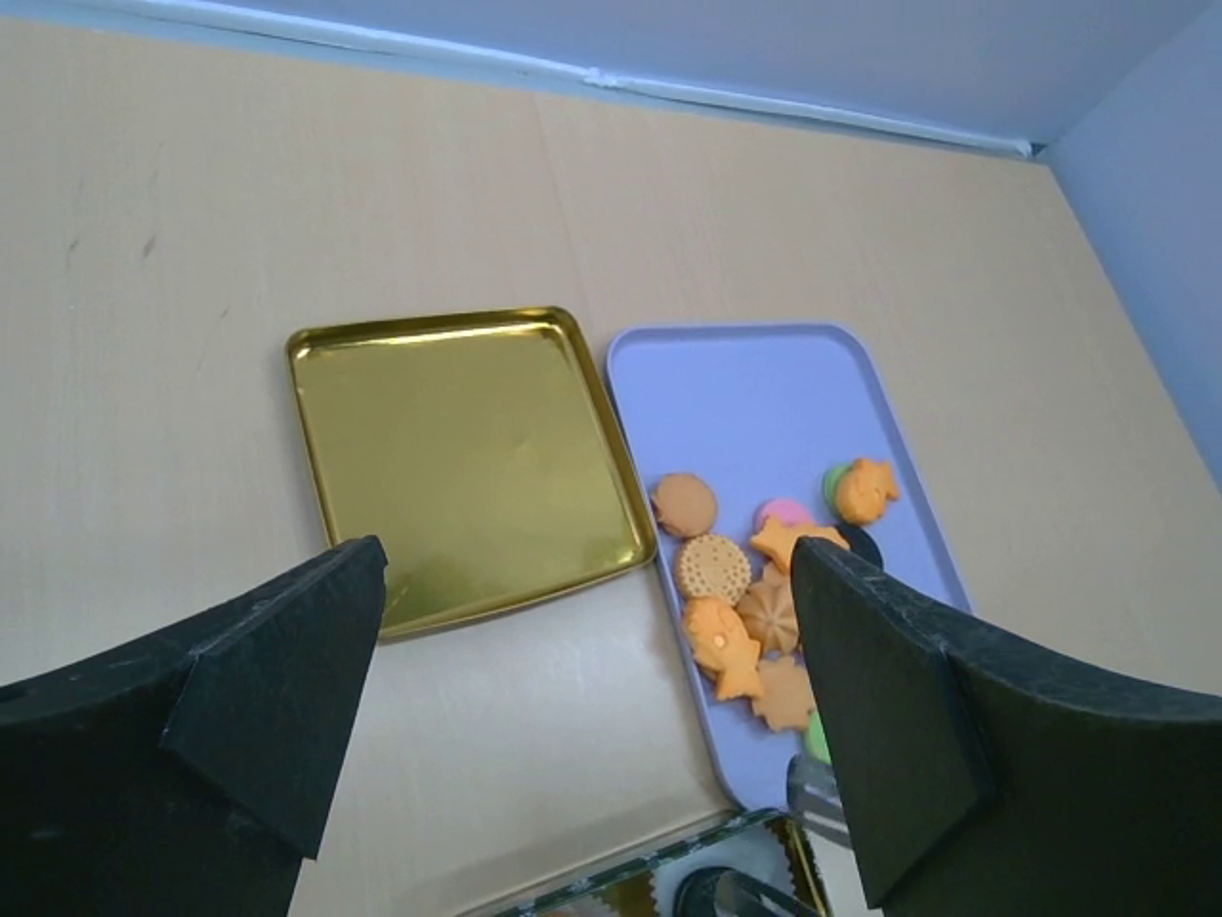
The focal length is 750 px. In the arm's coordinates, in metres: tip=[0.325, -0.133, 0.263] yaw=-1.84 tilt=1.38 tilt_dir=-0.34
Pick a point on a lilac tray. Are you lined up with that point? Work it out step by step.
Lilac tray: at (753, 409)
Spot straight below the gripper: (418, 729)
Error right in the image: about 0.197 m
Error up in the image: about 0.217 m
Image right, in the arm's axes = (cos(yaw), sin(yaw)) = (cos(-1.84), sin(-1.84)) = (-0.266, -0.964)
Image up, in the arm's axes = (-sin(yaw), cos(yaw)) = (0.964, -0.266)
Move = error right * image right + error up * image up = 0.197 * (-0.266, -0.964) + 0.217 * (0.964, -0.266) = (0.157, -0.248) m
New position = tip + move = (0.325, -0.133) + (0.157, -0.248) = (0.482, -0.381) m
Distance to move = sqrt(0.157^2 + (-0.248)^2) = 0.294 m
Lined up (within 0.02 m)? 0.294 >= 0.02, so no
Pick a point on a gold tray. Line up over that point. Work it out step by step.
Gold tray: at (464, 440)
Spot straight below the gripper: (418, 729)
Error right in the image: about 0.007 m
Error up in the image: about 0.156 m
Image right, in the arm's axes = (cos(yaw), sin(yaw)) = (cos(-1.84), sin(-1.84)) = (-0.266, -0.964)
Image up, in the arm's axes = (-sin(yaw), cos(yaw)) = (0.964, -0.266)
Move = error right * image right + error up * image up = 0.007 * (-0.266, -0.964) + 0.156 * (0.964, -0.266) = (0.149, -0.048) m
New position = tip + move = (0.325, -0.133) + (0.149, -0.048) = (0.474, -0.181) m
Distance to move = sqrt(0.149^2 + (-0.048)^2) = 0.157 m
Lined up to begin with (within 0.02 m)? 0.157 >= 0.02, so no
